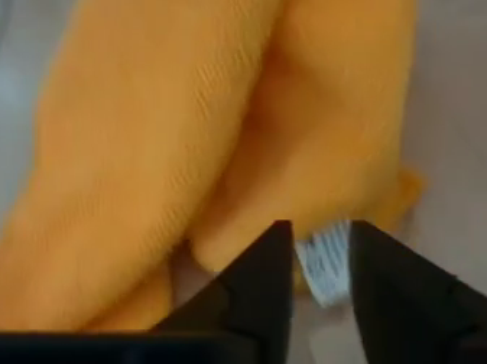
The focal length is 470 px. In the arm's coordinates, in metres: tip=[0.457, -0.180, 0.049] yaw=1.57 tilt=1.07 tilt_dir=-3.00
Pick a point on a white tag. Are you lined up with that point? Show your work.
White tag: pixel (322, 249)
Spot straight below the gripper: (356, 316)
Gap right in the image ~ -0.006 m
Gap up in the image ~ 0.015 m
Image right, in the arm's axes = (cos(yaw), sin(yaw)) = (cos(1.57), sin(1.57)) = (0.001, 1.000)
Image up, in the arm's axes = (-sin(yaw), cos(yaw)) = (-1.000, 0.001)
Move = gap right * image right + gap up * image up = -0.006 * (0.001, 1.000) + 0.015 * (-1.000, 0.001) = (-0.015, -0.006) m
Goal = tip + move = (0.457, -0.180) + (-0.015, -0.006) = (0.442, -0.186) m
Distance to move = sqrt((-0.015)**2 + (-0.006)**2) = 0.016 m
Lined up (within 0.02 m)? 0.016 < 0.02, so yes
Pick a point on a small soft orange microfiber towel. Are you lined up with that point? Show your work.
Small soft orange microfiber towel: pixel (223, 98)
Spot straight below the gripper: (356, 316)
Gap right in the image ~ -0.023 m
Gap up in the image ~ 0.039 m
Image right, in the arm's axes = (cos(yaw), sin(yaw)) = (cos(1.57), sin(1.57)) = (0.001, 1.000)
Image up, in the arm's axes = (-sin(yaw), cos(yaw)) = (-1.000, 0.001)
Move = gap right * image right + gap up * image up = -0.023 * (0.001, 1.000) + 0.039 * (-1.000, 0.001) = (-0.039, -0.023) m
Goal = tip + move = (0.457, -0.180) + (-0.039, -0.023) = (0.418, -0.203) m
Distance to move = sqrt((-0.039)**2 + (-0.023)**2) = 0.045 m
Lined up (within 0.02 m)? 0.045 >= 0.02, so no
